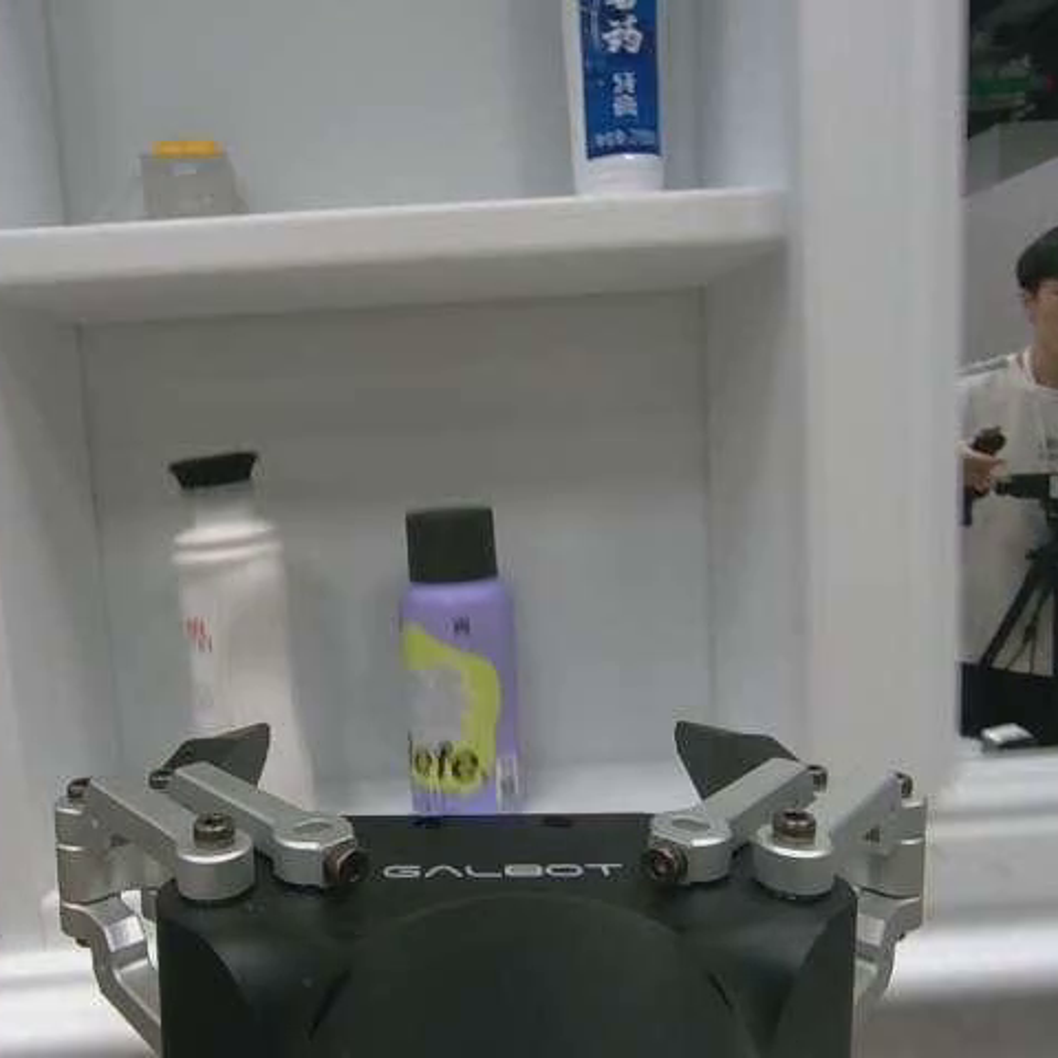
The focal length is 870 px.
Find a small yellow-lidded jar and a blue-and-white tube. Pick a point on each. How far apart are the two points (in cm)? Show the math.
Small yellow-lidded jar: at (181, 179), depth ≈ 33.8 cm
Blue-and-white tube: at (618, 95), depth ≈ 32.9 cm
Difference in the image plane ≈ 17.1 cm
Depth difference = 33.8 - 32.9 = 0.9 cm
Straight-line distance = √(difference in the image plane² + depth difference²) = √(17.1² + 0.9²) = 17.1 cm
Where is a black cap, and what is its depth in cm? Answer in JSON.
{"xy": [450, 545], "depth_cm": 32.4}
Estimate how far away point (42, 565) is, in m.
0.315
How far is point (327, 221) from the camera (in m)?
0.290
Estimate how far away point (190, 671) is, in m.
0.311
